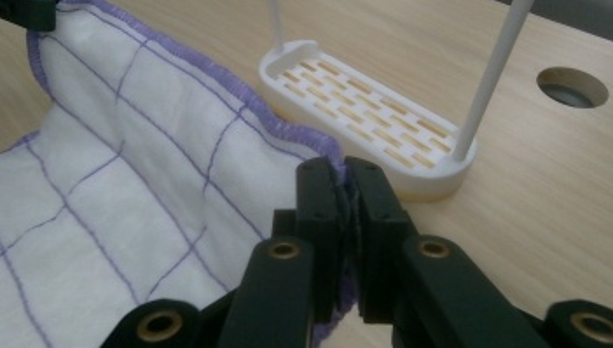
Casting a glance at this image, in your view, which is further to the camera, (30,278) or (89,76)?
(89,76)

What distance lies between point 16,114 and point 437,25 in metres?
0.368

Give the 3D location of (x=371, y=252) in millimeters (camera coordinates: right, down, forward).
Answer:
(13, 16, 77)

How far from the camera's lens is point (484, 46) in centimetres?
32.8

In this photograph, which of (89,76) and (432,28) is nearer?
(89,76)

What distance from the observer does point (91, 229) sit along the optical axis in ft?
0.695

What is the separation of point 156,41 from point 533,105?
0.263 meters

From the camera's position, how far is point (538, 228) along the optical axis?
219 mm

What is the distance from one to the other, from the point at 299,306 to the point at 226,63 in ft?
0.983

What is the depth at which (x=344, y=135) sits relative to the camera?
23.3 centimetres

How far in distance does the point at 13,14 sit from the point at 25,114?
0.109 m

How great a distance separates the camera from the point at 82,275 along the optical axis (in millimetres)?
198

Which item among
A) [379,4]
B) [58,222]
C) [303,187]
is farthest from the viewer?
[379,4]

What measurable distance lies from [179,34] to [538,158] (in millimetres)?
318

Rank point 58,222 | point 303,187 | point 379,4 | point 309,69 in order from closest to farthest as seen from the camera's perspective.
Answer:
point 303,187, point 58,222, point 309,69, point 379,4

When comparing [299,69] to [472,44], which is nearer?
[299,69]

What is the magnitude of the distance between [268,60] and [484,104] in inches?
6.27

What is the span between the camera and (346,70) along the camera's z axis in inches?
11.36

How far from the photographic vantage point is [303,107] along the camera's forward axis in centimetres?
25.2

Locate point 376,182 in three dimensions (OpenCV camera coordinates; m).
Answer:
(0.017, 0.002, 0.091)

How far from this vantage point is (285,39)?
1.130 feet

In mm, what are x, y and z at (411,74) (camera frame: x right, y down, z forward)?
(85, -81, 308)

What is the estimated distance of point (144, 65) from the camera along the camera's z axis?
204 millimetres
